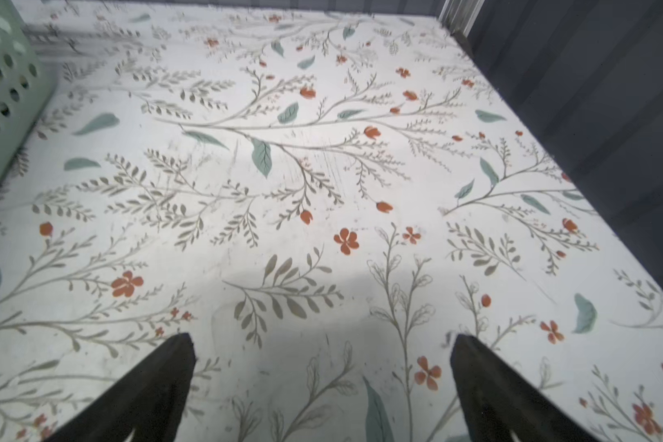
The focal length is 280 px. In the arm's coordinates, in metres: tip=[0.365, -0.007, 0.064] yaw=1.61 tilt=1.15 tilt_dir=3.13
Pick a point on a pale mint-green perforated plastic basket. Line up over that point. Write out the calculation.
Pale mint-green perforated plastic basket: at (17, 89)
Where the gripper would land: (314, 378)
Error right in the image: about -0.229 m
Error up in the image: about 0.159 m
Image right, in the arm's axes = (cos(yaw), sin(yaw)) = (cos(1.61), sin(1.61)) = (-0.039, 0.999)
Image up, in the arm's axes = (-sin(yaw), cos(yaw)) = (-0.999, -0.039)
Move = error right * image right + error up * image up = -0.229 * (-0.039, 0.999) + 0.159 * (-0.999, -0.039) = (-0.150, -0.235) m
Target = tip + move = (0.365, -0.007) + (-0.150, -0.235) = (0.215, -0.242) m
Length of the move = sqrt((-0.150)^2 + (-0.235)^2) = 0.279 m
Lined up before the move (within 0.02 m)? 0.279 >= 0.02, so no
